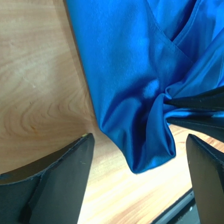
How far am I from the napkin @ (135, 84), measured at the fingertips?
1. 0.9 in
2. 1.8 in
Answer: 2
